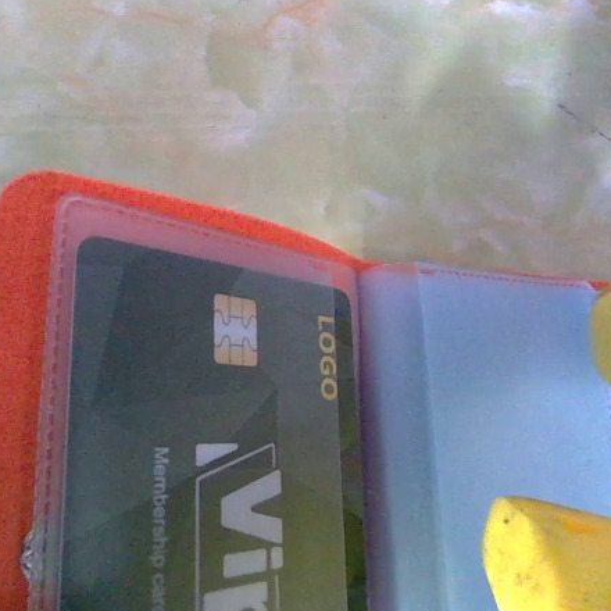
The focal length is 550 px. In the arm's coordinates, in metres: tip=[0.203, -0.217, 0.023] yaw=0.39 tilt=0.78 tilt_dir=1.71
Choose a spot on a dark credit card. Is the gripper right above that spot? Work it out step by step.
Dark credit card: at (211, 528)
Spot straight below the gripper: (235, 490)
Gap right in the image ≈ -0.007 m
Gap up in the image ≈ -0.005 m
Image right, in the arm's axes = (cos(yaw), sin(yaw)) = (cos(0.39), sin(0.39)) = (0.925, 0.380)
Image up, in the arm's axes = (-sin(yaw), cos(yaw)) = (-0.380, 0.925)
Move = gap right · image right + gap up · image up = -0.007 · (0.925, 0.380) + (-0.005) · (-0.380, 0.925) = (-0.005, -0.007) m
New position = tip + move = (0.203, -0.217) + (-0.005, -0.007) = (0.198, -0.224) m
Length of the move = √((-0.005)² + (-0.007)²) = 0.009 m
Lined up (within 0.02 m)? 0.009 < 0.02, so yes
